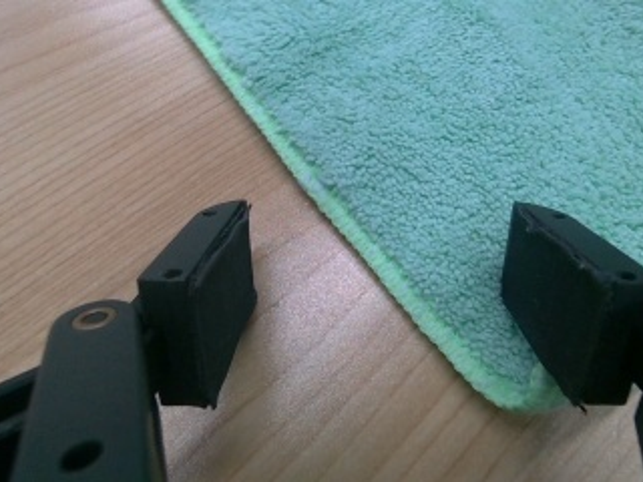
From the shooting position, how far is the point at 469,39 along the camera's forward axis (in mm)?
132

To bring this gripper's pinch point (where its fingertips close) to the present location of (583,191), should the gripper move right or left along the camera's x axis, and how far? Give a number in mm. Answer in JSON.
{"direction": "right", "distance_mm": 48}

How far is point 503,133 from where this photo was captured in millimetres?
114

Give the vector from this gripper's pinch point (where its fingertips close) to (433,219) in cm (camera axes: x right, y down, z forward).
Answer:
(0.9, -0.7, -0.9)

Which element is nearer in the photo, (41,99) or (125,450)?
(125,450)

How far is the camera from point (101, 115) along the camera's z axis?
0.435 ft

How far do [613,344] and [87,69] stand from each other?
0.16 metres

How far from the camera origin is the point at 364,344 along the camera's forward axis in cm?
10.2

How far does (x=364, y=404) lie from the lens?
0.10 metres

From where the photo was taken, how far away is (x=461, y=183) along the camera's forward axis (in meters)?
0.10

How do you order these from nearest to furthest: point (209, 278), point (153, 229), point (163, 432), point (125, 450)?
point (125, 450) < point (209, 278) < point (163, 432) < point (153, 229)

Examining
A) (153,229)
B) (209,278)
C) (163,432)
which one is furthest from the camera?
(153,229)

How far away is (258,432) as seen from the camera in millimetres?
95

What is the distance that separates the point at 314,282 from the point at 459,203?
0.131 ft

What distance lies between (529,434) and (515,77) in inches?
3.82

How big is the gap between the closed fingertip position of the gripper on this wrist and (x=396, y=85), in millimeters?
48

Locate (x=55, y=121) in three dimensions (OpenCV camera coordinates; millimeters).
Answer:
(-77, -35, 132)

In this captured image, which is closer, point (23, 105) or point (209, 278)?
point (209, 278)

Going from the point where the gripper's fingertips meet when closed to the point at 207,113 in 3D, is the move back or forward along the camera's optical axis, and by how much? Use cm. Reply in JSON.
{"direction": "forward", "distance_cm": 2.1}

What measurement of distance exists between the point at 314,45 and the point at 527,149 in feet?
0.24

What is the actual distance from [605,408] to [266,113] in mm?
116

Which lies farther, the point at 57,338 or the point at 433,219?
the point at 433,219

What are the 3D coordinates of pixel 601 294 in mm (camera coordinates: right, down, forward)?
(43, 8, 64)

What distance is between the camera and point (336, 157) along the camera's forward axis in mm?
123

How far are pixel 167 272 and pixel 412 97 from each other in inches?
3.30

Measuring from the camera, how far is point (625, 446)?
9.0cm

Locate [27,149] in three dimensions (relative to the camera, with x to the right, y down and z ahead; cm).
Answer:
(-8.3, -2.6, 12.9)
